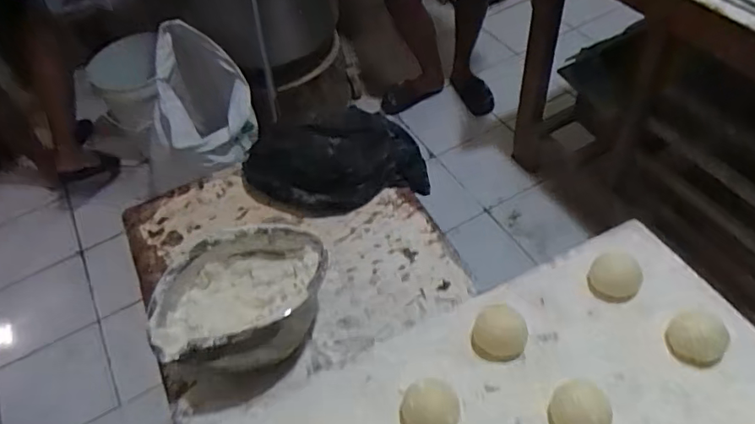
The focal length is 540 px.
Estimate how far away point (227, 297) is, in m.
0.60
